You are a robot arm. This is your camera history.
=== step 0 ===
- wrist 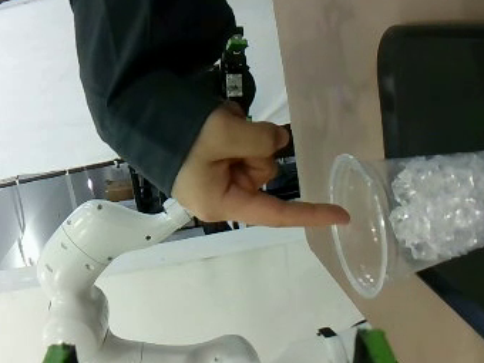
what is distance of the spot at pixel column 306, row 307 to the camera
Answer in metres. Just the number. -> 2.05
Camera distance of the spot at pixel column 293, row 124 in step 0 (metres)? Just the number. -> 1.00
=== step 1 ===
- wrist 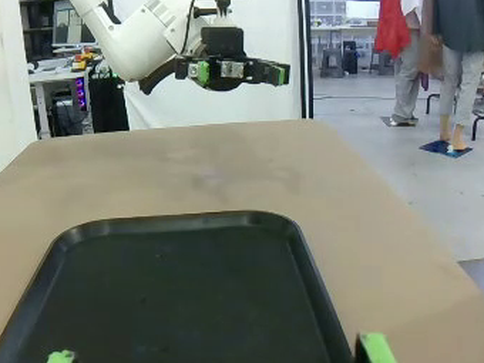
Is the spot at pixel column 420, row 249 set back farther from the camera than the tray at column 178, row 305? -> yep
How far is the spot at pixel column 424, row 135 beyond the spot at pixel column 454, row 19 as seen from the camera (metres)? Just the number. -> 0.70
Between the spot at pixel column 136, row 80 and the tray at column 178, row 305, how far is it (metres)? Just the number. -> 0.45
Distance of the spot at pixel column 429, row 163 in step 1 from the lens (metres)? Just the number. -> 3.50
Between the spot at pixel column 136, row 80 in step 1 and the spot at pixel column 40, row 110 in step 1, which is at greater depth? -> spot at pixel column 40, row 110 in step 1
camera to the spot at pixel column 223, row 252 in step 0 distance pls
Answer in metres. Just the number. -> 1.94
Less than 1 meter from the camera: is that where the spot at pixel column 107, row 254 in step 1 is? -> yep
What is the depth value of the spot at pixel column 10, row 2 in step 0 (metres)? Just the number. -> 2.12
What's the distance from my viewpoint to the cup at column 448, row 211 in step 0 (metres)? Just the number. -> 0.30
